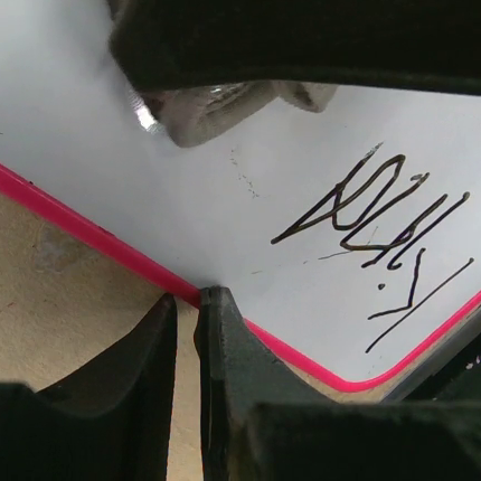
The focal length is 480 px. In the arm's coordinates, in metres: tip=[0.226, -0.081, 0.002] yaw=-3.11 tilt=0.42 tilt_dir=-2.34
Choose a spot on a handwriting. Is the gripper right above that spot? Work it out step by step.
Handwriting: at (377, 207)
Where the gripper would land: (194, 293)
Error right in the picture ~ 0.063 m
Error up in the picture ~ 0.019 m
Picture right, in the arm's axes = (cos(yaw), sin(yaw)) = (cos(-3.11), sin(-3.11)) = (-1.000, -0.032)
Picture up, in the arm's axes = (-sin(yaw), cos(yaw)) = (0.032, -1.000)
Move = error right * picture right + error up * picture up = 0.063 * (-1.000, -0.032) + 0.019 * (0.032, -1.000) = (-0.062, -0.021) m
Target = tip + move = (0.226, -0.081) + (-0.062, -0.021) = (0.164, -0.102) m
Length of the move = sqrt((-0.062)**2 + (-0.021)**2) = 0.065 m
Lined up (within 0.02 m)? 0.065 >= 0.02, so no
